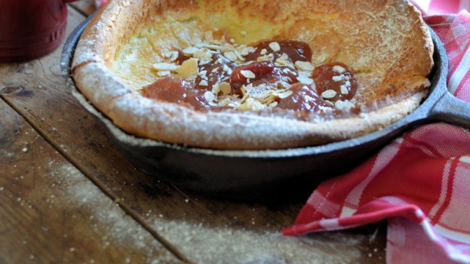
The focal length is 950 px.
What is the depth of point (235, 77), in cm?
62.8
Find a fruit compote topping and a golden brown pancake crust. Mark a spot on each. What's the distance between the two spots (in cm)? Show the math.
Fruit compote topping: at (252, 78), depth ≈ 62.8 cm
Golden brown pancake crust: at (252, 18), depth ≈ 69.4 cm
Difference in the image plane ≈ 4.3 cm
Depth difference = 69.4 - 62.8 = 6.6 cm
Distance = √(difference in the image plane² + depth difference²) = √(4.3² + 6.6²) = 7.9 cm
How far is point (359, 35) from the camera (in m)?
0.67
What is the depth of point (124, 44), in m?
0.64
